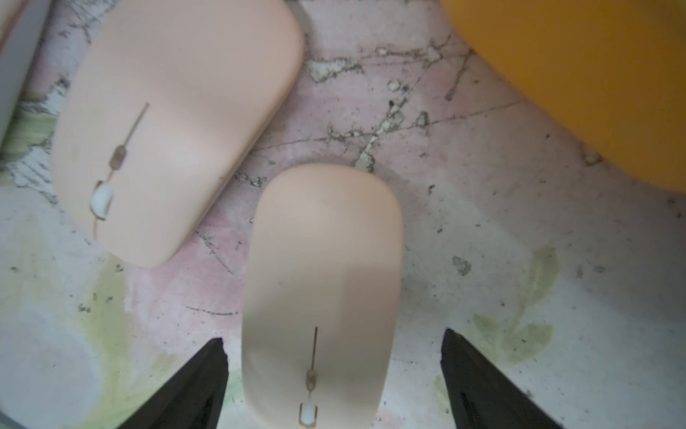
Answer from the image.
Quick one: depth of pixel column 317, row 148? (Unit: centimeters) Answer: About 10.2 cm from the camera.
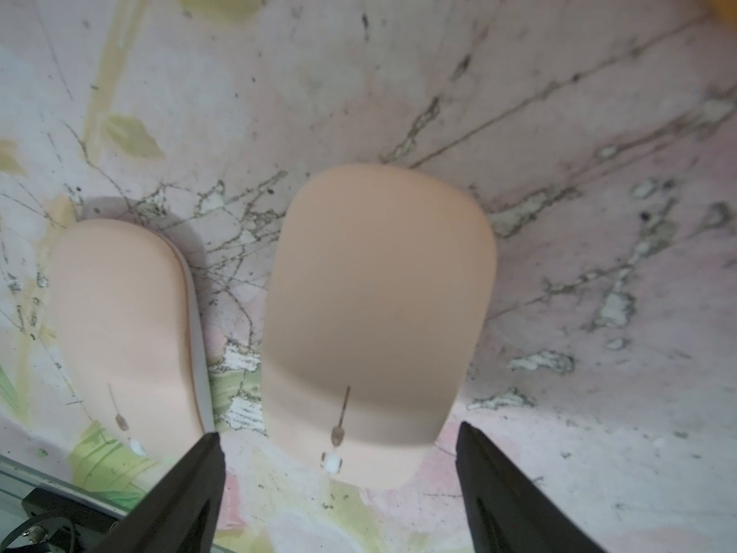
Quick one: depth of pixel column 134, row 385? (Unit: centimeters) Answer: About 10.1 cm from the camera.
